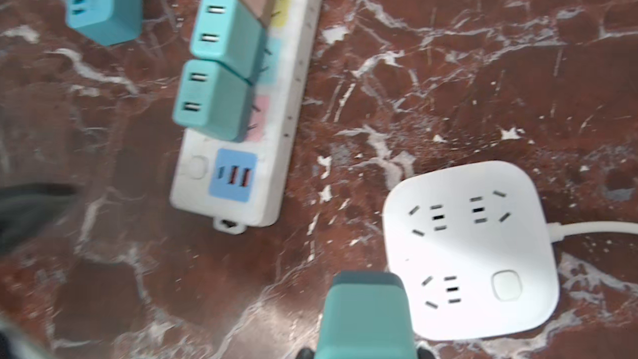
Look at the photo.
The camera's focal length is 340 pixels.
If every pixel's x is replaced by the image width minus x, which side of the long power strip does the white socket block at (x=471, y=250) land on, left or right?
[A] right [B] left

B

Scanning this image left to right, as in English, would you reach the white socket block at (x=471, y=250) before or after the centre?
[A] after [B] before

A

Trimming the image from the bottom edge upward, which of the long power strip or the white socket block at (x=471, y=250) stays visible longer?
[A] the long power strip [B] the white socket block

A

